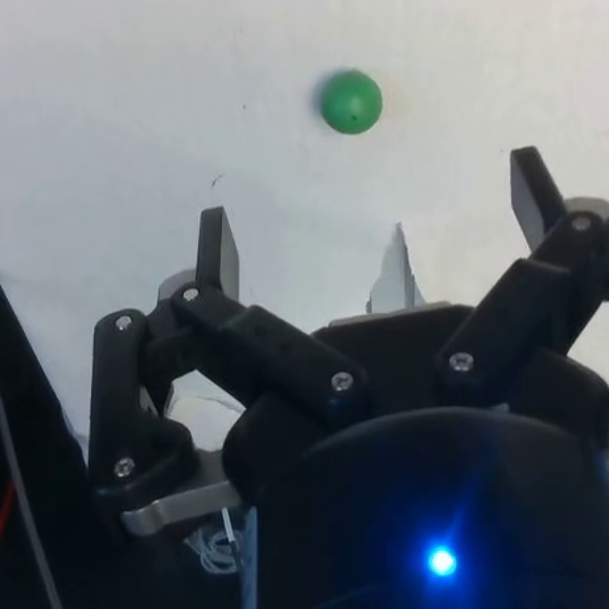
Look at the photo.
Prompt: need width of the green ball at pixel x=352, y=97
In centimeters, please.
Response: The real width of the green ball at pixel x=352, y=97 is roughly 4.2cm.

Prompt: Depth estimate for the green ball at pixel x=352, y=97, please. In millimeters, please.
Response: Along the camera's viewing axis, the green ball at pixel x=352, y=97 is 558mm out.

